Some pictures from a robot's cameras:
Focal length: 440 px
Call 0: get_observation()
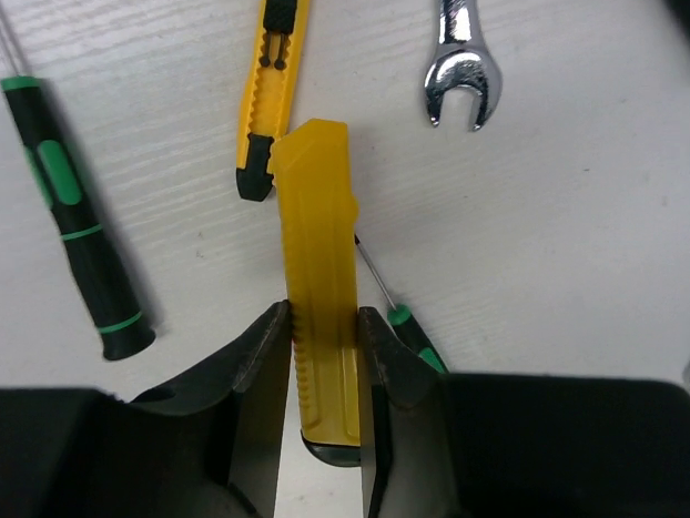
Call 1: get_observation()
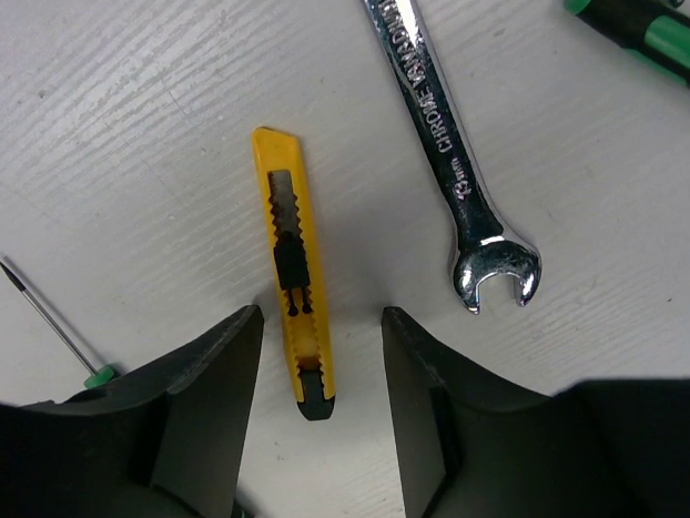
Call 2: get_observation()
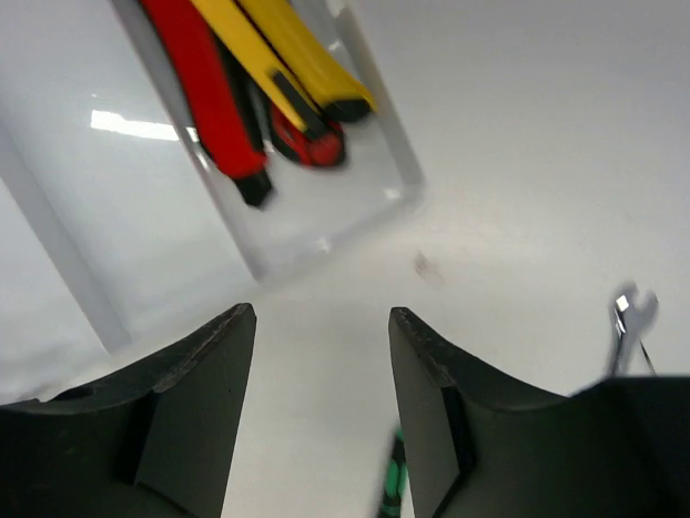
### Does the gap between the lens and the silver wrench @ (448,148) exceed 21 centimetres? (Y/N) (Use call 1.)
N

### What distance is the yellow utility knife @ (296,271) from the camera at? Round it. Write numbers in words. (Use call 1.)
thirteen centimetres

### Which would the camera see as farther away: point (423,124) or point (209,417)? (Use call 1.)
point (423,124)

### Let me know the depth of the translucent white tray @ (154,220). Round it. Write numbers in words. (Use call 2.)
twenty-three centimetres

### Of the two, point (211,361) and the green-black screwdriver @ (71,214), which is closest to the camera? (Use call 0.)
point (211,361)

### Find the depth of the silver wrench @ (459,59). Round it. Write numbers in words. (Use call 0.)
fifteen centimetres

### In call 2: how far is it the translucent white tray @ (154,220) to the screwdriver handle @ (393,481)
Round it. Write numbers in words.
twenty-one centimetres

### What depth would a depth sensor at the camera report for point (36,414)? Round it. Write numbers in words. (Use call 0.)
three centimetres

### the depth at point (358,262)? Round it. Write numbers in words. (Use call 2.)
twenty-five centimetres

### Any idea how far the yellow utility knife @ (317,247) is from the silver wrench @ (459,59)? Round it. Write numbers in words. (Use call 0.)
eight centimetres

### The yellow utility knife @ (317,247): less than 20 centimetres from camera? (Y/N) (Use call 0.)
Y

